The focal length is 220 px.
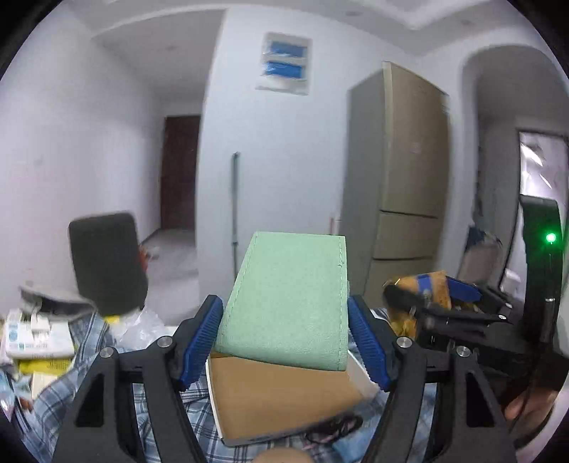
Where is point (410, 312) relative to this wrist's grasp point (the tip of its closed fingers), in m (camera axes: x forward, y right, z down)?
(0.010, 0.097, 0.020)

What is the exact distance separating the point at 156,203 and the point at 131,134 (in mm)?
1528

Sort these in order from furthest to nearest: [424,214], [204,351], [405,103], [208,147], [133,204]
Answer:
[133,204] → [208,147] → [424,214] → [405,103] → [204,351]

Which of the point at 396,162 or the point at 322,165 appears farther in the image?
the point at 322,165

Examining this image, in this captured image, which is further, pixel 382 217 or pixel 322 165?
pixel 322 165

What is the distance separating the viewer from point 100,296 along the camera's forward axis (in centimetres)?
73.0

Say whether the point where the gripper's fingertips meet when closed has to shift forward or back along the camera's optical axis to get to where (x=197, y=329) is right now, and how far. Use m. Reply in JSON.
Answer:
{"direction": "back", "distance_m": 0.046}

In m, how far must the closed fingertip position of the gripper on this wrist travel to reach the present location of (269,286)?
0.01

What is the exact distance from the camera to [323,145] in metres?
1.33

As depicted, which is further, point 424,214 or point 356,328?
point 424,214

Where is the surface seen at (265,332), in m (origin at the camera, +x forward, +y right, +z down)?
(0.110, -0.010, 0.049)

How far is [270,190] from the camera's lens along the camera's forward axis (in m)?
1.35

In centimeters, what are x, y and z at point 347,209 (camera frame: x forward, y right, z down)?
(136.6, 41.2, -20.2)

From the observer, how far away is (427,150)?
93.3 centimetres

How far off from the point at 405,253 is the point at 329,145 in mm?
833

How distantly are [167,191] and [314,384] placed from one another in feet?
13.37

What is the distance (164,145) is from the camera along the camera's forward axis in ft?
10.81

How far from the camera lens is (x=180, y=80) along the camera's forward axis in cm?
224.4

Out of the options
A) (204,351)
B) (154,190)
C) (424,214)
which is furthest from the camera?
(154,190)

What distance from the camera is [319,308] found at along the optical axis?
0.12 metres

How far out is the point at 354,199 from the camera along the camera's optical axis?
1268 mm

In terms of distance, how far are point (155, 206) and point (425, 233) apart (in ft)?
12.89

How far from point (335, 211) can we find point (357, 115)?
0.67 m

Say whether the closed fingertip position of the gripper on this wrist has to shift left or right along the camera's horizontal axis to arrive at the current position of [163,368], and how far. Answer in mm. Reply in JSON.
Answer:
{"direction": "left", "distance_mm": 43}

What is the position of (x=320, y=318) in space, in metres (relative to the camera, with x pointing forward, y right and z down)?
(0.116, 0.020, 0.044)

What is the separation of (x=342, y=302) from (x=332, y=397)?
0.28m

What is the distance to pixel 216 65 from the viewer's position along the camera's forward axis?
3.387 feet
